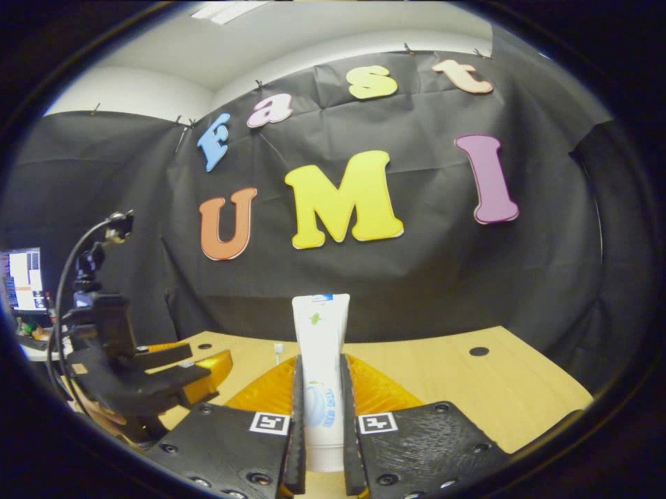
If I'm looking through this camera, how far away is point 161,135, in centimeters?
94.1 cm.
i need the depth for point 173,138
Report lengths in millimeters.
1028 mm.
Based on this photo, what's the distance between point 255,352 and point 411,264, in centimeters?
55.9 cm.
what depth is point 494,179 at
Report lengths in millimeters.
467 mm.
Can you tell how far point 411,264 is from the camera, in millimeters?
593 mm.
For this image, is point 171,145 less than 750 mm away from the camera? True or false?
False.
